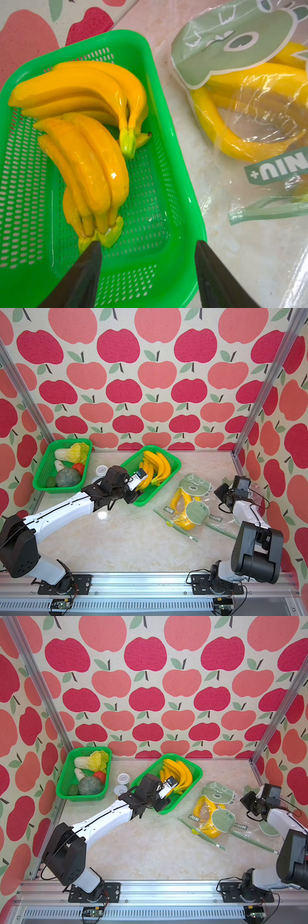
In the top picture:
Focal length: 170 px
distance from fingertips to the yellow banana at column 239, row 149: 19.6 centimeters
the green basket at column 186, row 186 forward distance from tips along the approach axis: 8.1 centimeters
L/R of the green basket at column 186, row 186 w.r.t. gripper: Right
